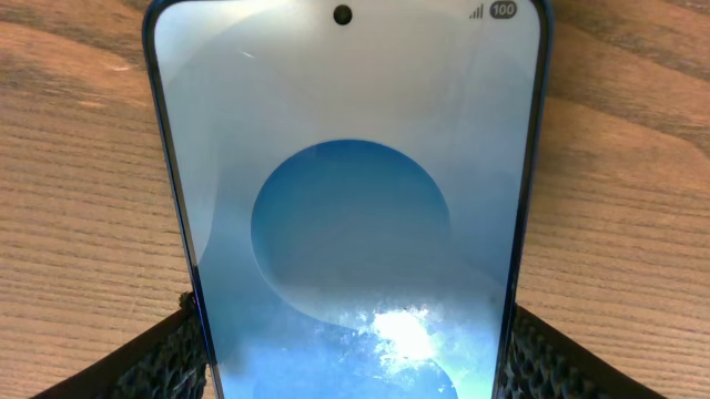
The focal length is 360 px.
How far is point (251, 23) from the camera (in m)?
0.064
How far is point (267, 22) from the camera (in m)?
0.064
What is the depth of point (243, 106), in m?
0.070
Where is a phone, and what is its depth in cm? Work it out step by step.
Pixel: (351, 109)
Opposite edges: (175, 199), (527, 199)
Size in pixels = 527 - 175 = 352 px
True size: about 7.4 cm
Depth = focal length * true size / size in pixels = 360 * 7.4 / 352 = 7.6 cm
